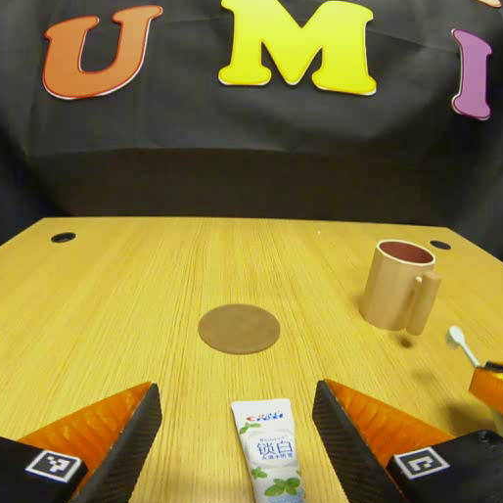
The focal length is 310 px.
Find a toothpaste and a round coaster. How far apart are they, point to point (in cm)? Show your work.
Toothpaste: pixel (262, 416), depth ≈ 21.9 cm
Round coaster: pixel (240, 328), depth ≈ 34.0 cm
Offset across the image ≈ 5.8 cm
Depth offset = 34.0 − 21.9 = 12.1 cm
Distance = √(offset across the image² + depth offset²) = √(5.8² + 12.1²) = 13.4 cm
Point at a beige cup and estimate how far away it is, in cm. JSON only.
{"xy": [401, 289], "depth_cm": 31.2}
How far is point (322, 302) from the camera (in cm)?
39.4
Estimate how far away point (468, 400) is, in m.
0.225
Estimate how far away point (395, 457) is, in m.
0.068
